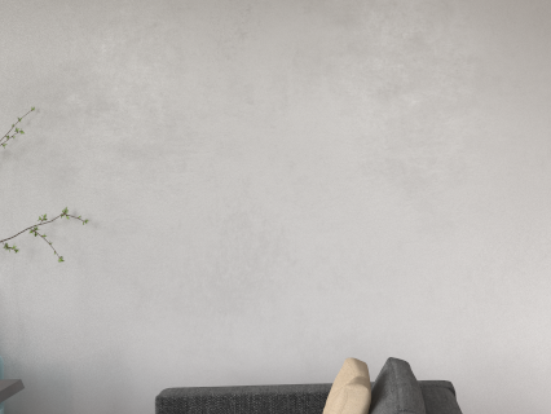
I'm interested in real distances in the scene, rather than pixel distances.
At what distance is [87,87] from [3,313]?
1228mm

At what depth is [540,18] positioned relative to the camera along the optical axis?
226 inches

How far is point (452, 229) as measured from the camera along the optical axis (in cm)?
580

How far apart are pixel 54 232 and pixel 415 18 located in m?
2.14

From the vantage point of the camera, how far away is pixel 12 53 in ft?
19.5

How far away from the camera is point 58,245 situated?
234 inches

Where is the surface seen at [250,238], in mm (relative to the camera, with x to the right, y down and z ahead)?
(-126, 159, 5880)

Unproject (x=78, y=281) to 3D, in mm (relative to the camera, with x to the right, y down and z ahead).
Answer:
(-1000, 374, 5948)

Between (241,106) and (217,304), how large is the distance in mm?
1013

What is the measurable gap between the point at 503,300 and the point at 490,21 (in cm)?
142

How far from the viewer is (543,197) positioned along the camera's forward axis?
18.9 ft

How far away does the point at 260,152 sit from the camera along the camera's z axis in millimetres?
5868

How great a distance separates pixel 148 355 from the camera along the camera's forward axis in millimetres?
5927

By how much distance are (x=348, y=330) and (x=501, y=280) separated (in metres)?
0.81

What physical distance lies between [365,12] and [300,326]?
1636 mm

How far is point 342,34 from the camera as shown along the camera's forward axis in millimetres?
5825

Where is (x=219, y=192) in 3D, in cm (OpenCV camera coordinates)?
(-29, -8, 589)

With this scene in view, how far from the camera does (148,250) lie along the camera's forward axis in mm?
5918
